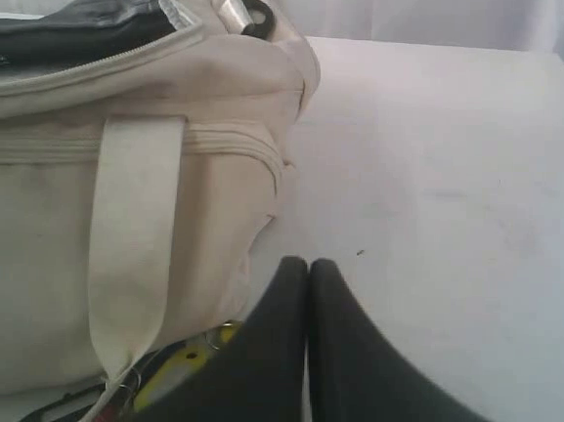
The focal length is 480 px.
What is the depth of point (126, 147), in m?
0.234
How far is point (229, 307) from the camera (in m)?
0.268
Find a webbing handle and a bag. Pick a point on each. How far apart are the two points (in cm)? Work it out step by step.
Webbing handle: pixel (129, 246), depth ≈ 22.4 cm
Bag: pixel (144, 148), depth ≈ 23.5 cm
Offset across the image ≈ 4.6 cm
Depth offset = 23.5 − 22.4 = 1.1 cm
Straight-line distance = √(offset across the image² + depth offset²) = √(4.6² + 1.1²) = 4.7 cm
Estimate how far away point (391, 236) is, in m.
0.370
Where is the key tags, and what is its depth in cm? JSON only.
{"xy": [178, 367], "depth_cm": 26.0}
